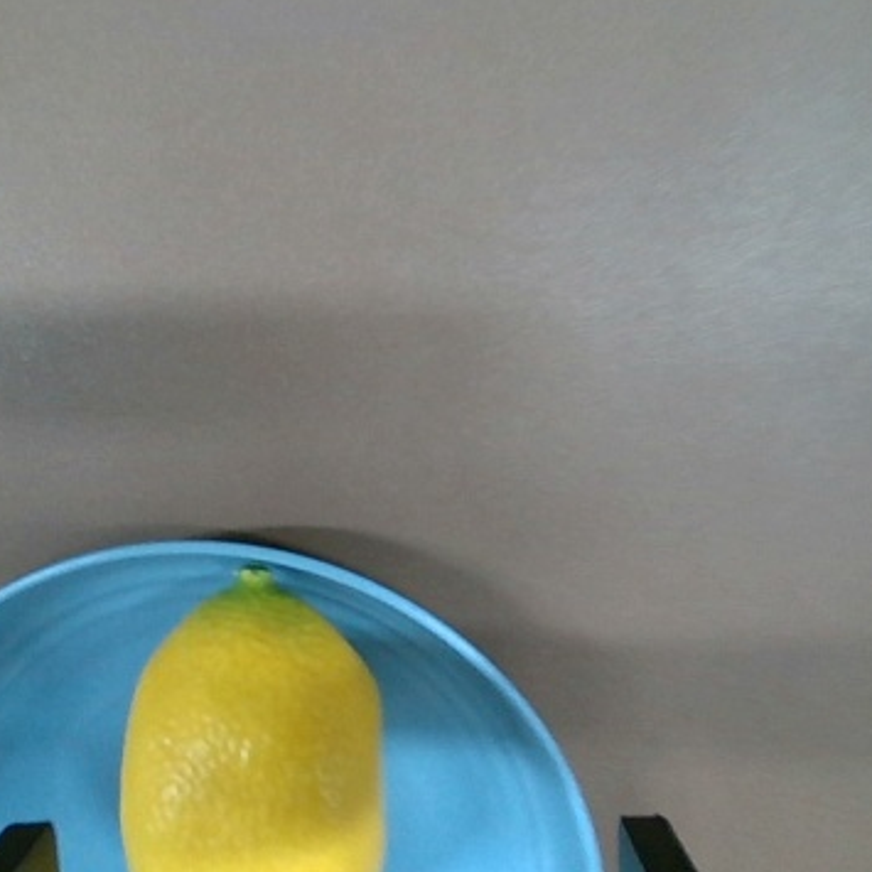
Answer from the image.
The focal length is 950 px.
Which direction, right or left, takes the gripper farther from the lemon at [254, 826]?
Right
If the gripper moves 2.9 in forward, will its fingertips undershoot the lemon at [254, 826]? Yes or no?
No
